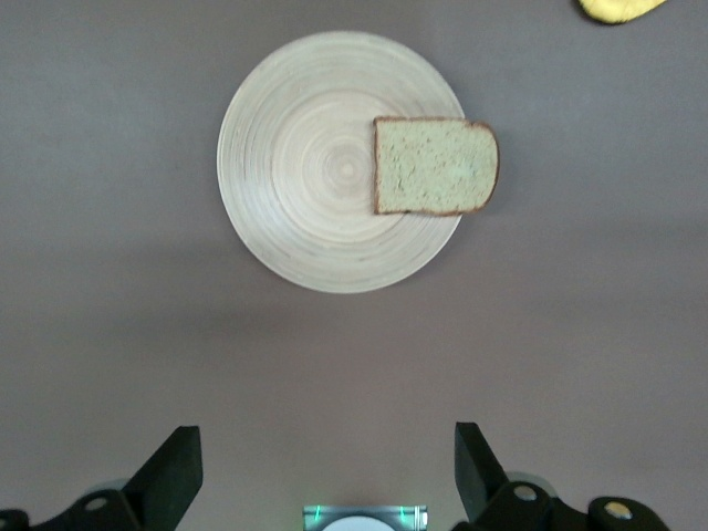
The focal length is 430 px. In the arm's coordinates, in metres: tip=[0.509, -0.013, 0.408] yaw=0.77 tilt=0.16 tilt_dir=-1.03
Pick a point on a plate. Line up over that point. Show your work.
Plate: at (321, 210)
Going straight down, the gripper lands at: (360, 244)
Error right in the picture: about -0.049 m
Error up in the picture: about 0.043 m
Picture right, in the arm's axes = (cos(yaw), sin(yaw)) = (cos(0.77), sin(0.77)) = (0.718, 0.696)
Picture up, in the arm's axes = (-sin(yaw), cos(yaw)) = (-0.696, 0.718)
Move = error right * picture right + error up * picture up = -0.049 * (0.718, 0.696) + 0.043 * (-0.696, 0.718) = (-0.065, -0.003) m
Goal = tip + move = (0.509, -0.013) + (-0.065, -0.003) = (0.444, -0.016) m
Length of the move = sqrt((-0.065)^2 + (-0.003)^2) = 0.065 m
Lined up to begin with (within 0.02 m)? 0.065 >= 0.02, so no
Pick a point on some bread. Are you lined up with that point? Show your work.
Bread: at (434, 166)
Going straight down, the gripper lands at: (360, 244)
Error right in the picture: about 0.087 m
Error up in the picture: about 0.095 m
Picture right, in the arm's axes = (cos(yaw), sin(yaw)) = (cos(0.77), sin(0.77)) = (0.718, 0.696)
Picture up, in the arm's axes = (-sin(yaw), cos(yaw)) = (-0.696, 0.718)
Move = error right * picture right + error up * picture up = 0.087 * (0.718, 0.696) + 0.095 * (-0.696, 0.718) = (-0.004, 0.129) m
Goal = tip + move = (0.509, -0.013) + (-0.004, 0.129) = (0.505, 0.116) m
Length of the move = sqrt((-0.004)^2 + 0.129^2) = 0.129 m
Lined up (within 0.02 m)? 0.129 >= 0.02, so no
